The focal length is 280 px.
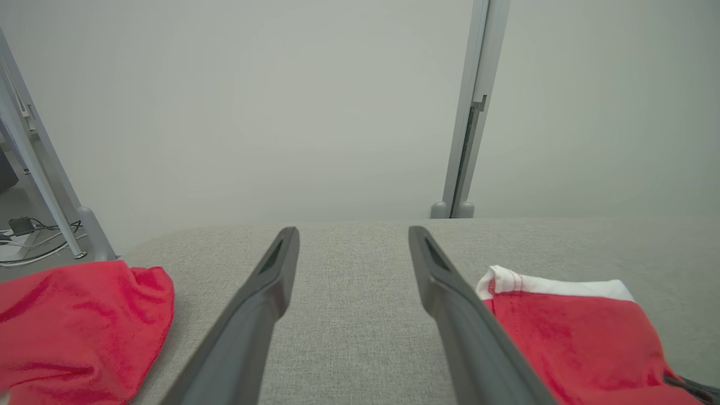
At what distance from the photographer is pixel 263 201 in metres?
0.729

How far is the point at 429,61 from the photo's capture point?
1.884ft

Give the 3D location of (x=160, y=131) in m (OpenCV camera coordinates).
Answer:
(-0.464, -0.194, 0.632)

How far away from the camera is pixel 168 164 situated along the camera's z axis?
2.206 feet

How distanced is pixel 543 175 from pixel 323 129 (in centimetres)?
56.7

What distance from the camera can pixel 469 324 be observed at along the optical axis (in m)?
0.066

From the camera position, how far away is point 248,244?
0.359 meters

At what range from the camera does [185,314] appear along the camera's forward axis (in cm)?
25.1

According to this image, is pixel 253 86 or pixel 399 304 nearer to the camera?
pixel 399 304

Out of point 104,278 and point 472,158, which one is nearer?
point 104,278

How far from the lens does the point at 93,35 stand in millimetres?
528

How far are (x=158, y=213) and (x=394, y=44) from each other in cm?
72.8

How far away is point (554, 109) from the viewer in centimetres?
62.2

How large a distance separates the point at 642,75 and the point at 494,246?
2.068ft

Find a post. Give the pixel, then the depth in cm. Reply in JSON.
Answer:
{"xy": [467, 112], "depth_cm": 63.1}

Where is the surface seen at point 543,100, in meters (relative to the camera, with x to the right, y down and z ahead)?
(0.413, -0.257, 0.613)

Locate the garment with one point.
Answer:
(567, 332)

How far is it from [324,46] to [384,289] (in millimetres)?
513

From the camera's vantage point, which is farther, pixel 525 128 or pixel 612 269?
pixel 525 128
